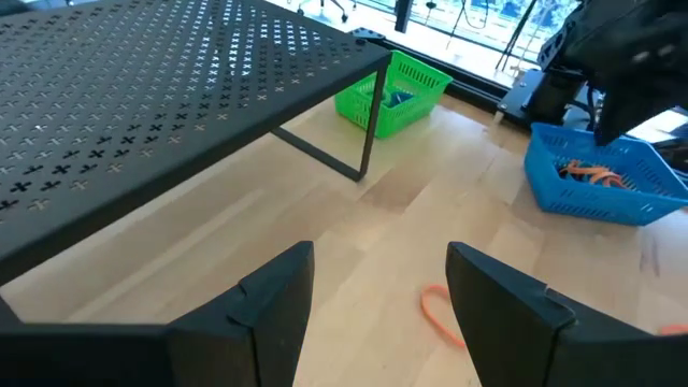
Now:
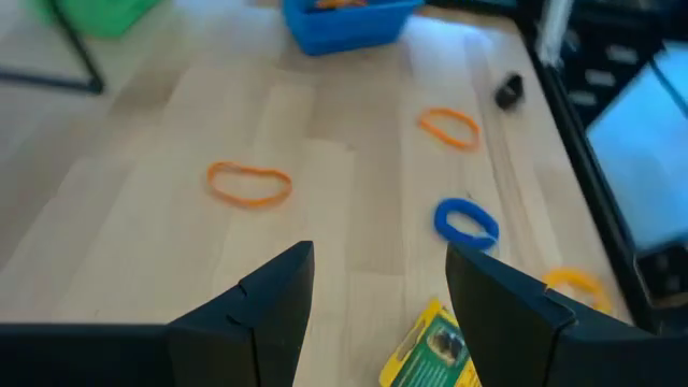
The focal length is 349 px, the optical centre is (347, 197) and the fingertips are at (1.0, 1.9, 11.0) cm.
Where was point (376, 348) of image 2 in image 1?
out of view
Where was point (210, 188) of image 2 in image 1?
[420, 306]
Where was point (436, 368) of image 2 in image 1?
out of view
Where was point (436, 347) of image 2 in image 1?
out of view
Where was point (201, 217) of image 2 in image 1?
[406, 332]
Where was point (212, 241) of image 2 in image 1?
[410, 362]
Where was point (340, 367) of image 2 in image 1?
out of view
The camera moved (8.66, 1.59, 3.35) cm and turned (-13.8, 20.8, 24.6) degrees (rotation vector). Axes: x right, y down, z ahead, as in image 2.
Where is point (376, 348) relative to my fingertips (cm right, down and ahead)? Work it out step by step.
Match in image 1: out of view, so can't triangulate
Depth by eye ≈ 23.9 cm
Right of the camera ≈ 2.0 cm
Down from the camera ≈ 10.5 cm
From the fingertips = (right, down, depth) − fingertips = (2.0, 10.5, 23.9) − (1.0, 1.9, 11.0) = (1.0, 8.6, 12.9) cm
Between the fingers? no
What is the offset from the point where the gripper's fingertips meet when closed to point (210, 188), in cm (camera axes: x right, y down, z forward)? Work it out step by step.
Match in image 1: (420, 306)
Lens distortion: small
With the camera's turn undone = (420, 306) rotated by (13.8, -20.8, -24.6) degrees = (314, 207)
Disparity in x = 314 − 210 = 104 px
Pixels from centre = 314 − 347 = -33 px
Depth = (focal length × move right − pixels from centre × move ahead) / disparity = (349 × 8.66 − (-33) × 3.35) / 104 = (3022.34 − (-110.55)) / 104 = 3132.89 / 104 = 30.1 cm
Right of the camera = (x − centre x) × depth / focal length = (210 − 347) × 30.1 / 349 = -11.8 cm
Down from the camera = (y − centre y) × depth / focal length = (188 − 197) × 30.1 / 349 = -0.8 cm
From the fingertips = (right, down, depth) − fingertips = (-11.8, -0.8, 30.1) − (1.0, 1.9, 11.0) = (-12.8, -2.7, 19.1) cm
Between the fingers? no
